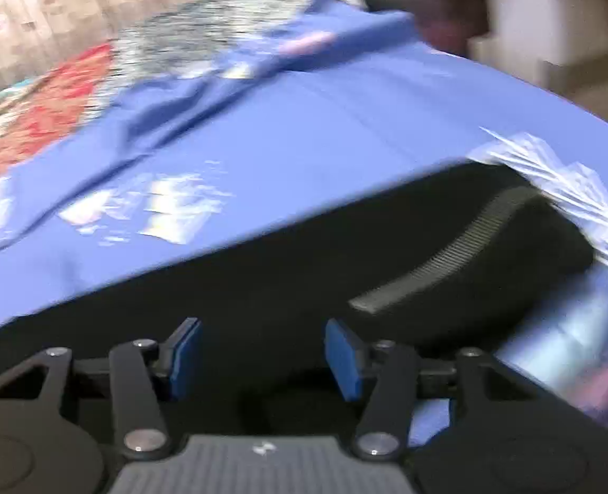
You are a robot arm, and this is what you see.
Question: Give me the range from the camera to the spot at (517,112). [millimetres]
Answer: It's about 356 millimetres away.

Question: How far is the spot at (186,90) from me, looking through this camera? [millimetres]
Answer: Estimated at 579 millimetres.

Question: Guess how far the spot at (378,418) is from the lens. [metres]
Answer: The depth is 0.065 metres.

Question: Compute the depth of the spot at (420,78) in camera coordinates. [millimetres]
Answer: Maybe 464 millimetres.

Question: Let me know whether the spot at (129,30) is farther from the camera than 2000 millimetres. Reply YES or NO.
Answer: NO

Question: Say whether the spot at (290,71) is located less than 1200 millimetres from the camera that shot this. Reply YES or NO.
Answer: YES

